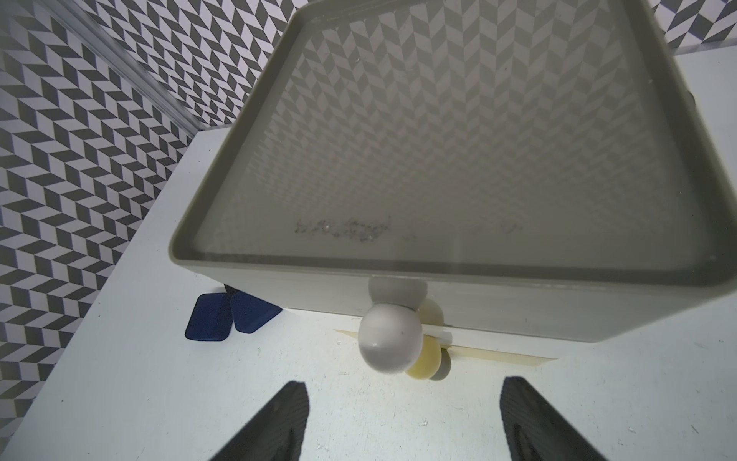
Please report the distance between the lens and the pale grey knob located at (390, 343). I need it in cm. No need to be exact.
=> Roughly 10 cm.
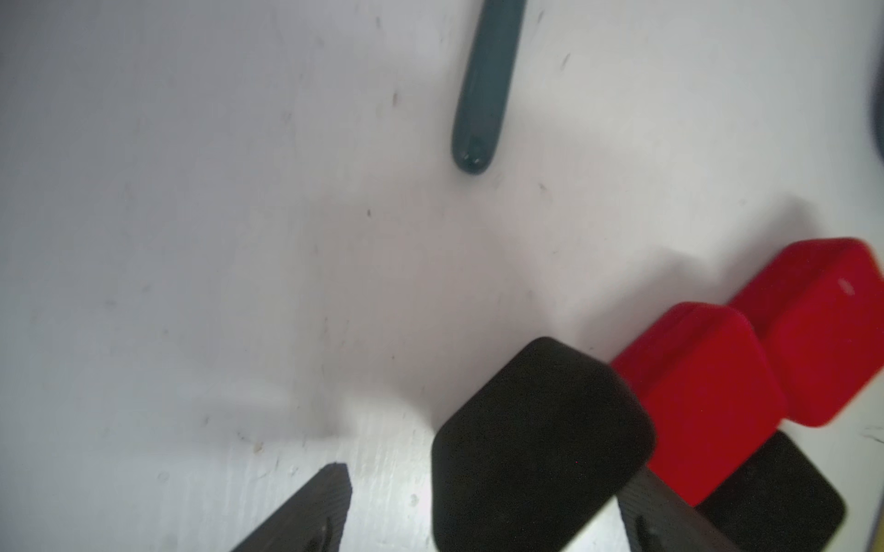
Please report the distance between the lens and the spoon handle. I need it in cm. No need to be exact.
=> Roughly 10 cm.
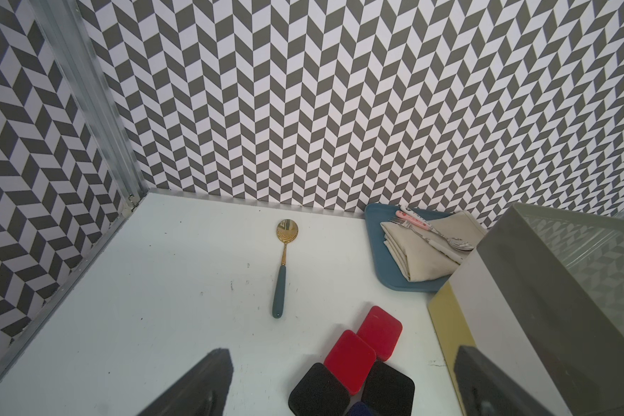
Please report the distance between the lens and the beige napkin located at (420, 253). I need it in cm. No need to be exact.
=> Roughly 46 cm.
